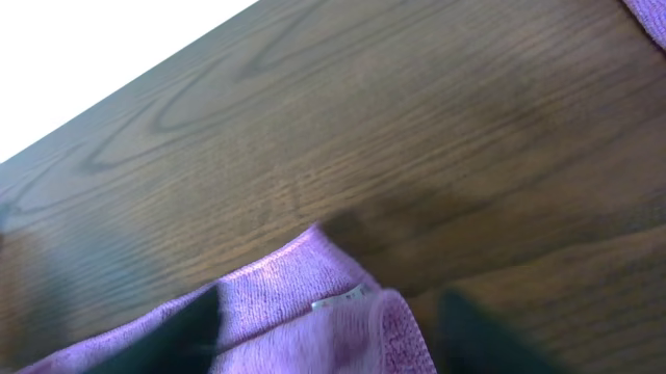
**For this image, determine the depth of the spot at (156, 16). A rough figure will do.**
0.36 m

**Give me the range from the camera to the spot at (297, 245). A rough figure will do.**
0.18 m

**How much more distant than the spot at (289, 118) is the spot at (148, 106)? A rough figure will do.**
0.10 m

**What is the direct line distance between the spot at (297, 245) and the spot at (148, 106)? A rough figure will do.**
0.26 m

